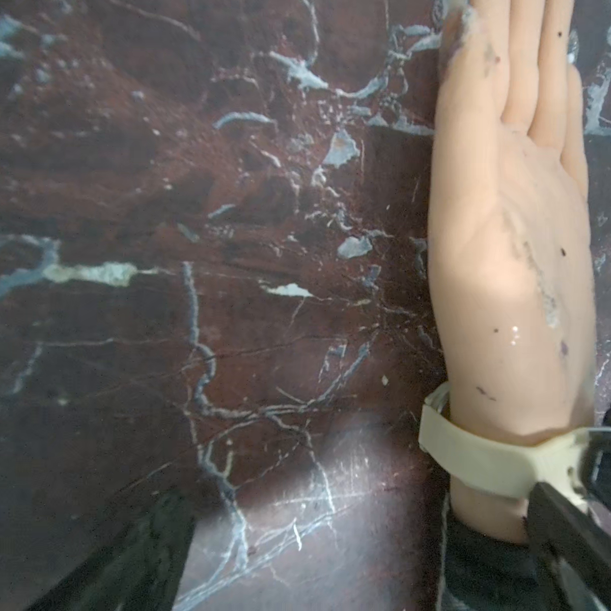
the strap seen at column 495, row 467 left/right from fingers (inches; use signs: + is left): -1.6
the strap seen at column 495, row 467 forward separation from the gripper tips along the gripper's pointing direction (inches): 0.2
